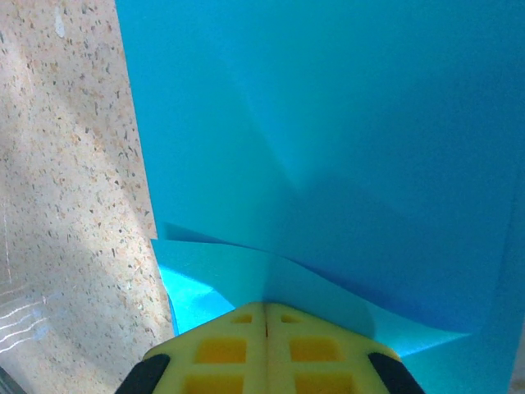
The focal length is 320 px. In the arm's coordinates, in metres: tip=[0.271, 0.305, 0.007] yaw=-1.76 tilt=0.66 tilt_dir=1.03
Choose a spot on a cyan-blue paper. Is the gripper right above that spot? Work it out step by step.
Cyan-blue paper: at (338, 139)
Where the gripper would land: (270, 317)
Gap right in the picture: about 0.019 m
Gap up in the picture: about 0.053 m
Picture right, in the arm's axes = (cos(yaw), sin(yaw)) = (cos(-1.76), sin(-1.76)) = (-0.188, -0.982)
Picture up, in the arm's axes = (-sin(yaw), cos(yaw)) = (0.982, -0.188)
Move = gap right * picture right + gap up * picture up = 0.019 * (-0.188, -0.982) + 0.053 * (0.982, -0.188) = (0.048, -0.029) m
Goal = tip + move = (0.271, 0.305) + (0.048, -0.029) = (0.319, 0.276) m
Distance to move = sqrt(0.048^2 + (-0.029)^2) = 0.056 m
Lined up (within 0.02 m)? 0.056 >= 0.02, so no
